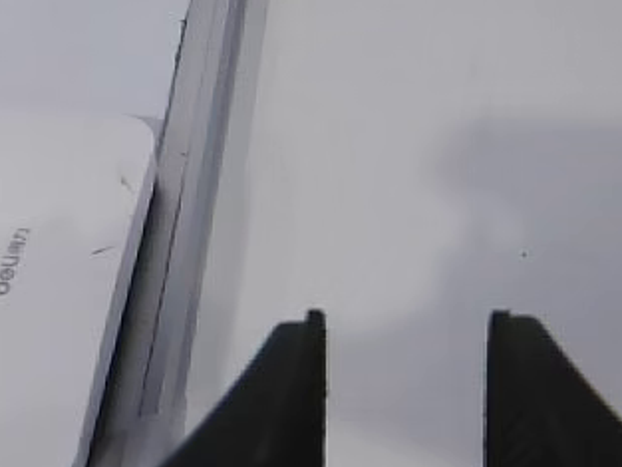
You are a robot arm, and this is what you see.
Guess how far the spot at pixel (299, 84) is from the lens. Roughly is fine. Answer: approx. 396 mm
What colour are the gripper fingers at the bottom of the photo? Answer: Black
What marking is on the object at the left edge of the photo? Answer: Grey "deli" brand lettering
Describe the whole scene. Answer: Two dark gripper fingers reach in from the bottom over a plain, pale surface with a soft shadow on the right. A greyish raised strip or frame runs up the left side, and a white object with a rounded corner and some printed lettering sits at the left edge.
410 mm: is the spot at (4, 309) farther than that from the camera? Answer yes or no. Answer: no
